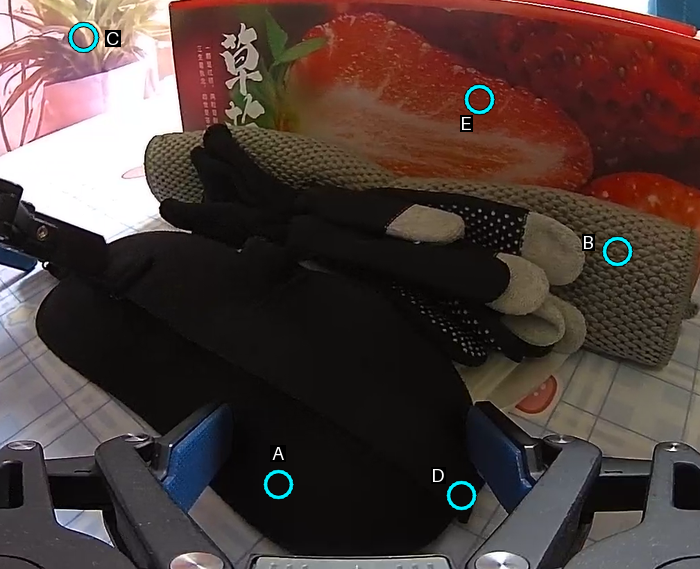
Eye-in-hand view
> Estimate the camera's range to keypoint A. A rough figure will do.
124mm
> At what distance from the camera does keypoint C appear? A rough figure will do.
503mm
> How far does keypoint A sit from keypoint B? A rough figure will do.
144mm
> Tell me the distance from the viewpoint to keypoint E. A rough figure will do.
205mm
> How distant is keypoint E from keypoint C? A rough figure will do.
520mm
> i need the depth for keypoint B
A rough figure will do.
176mm
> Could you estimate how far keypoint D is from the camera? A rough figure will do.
121mm
